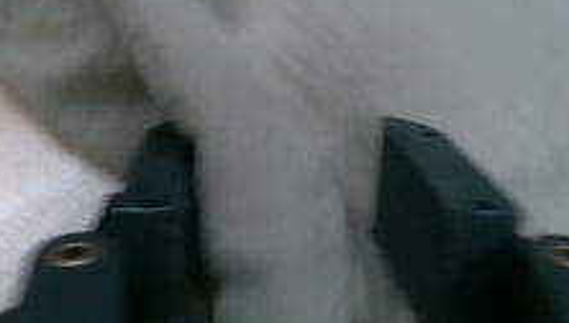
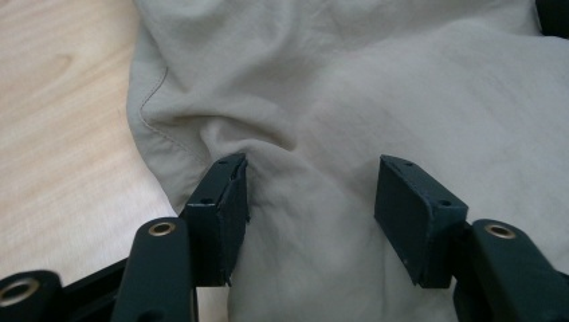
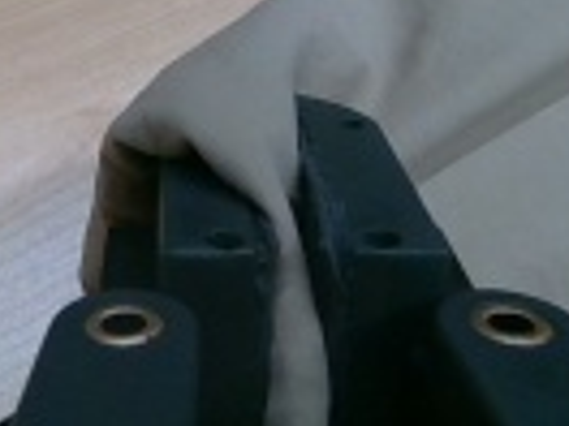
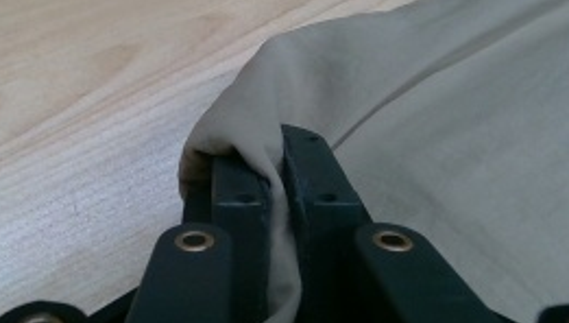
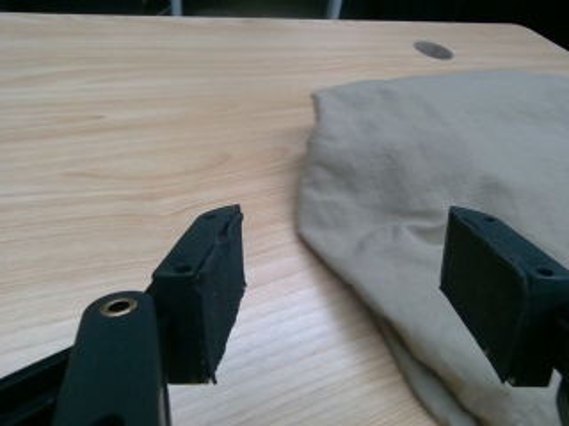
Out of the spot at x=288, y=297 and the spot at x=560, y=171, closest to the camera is the spot at x=288, y=297.
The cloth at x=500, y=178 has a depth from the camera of 21 cm.
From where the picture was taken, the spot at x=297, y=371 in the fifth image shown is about 17 cm away.
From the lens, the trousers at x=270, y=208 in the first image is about 9 cm away.
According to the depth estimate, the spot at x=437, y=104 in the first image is 11 cm from the camera.
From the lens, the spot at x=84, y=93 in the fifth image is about 29 cm away.
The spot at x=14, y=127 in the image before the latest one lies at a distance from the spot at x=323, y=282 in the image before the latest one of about 11 cm.
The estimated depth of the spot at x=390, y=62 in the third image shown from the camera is 14 cm.
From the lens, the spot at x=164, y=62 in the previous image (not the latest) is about 16 cm away.
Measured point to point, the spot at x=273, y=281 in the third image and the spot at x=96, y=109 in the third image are 15 cm apart.
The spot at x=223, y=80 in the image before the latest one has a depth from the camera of 17 cm.
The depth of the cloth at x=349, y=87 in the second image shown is 11 cm.
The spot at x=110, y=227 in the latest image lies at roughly 21 cm from the camera.
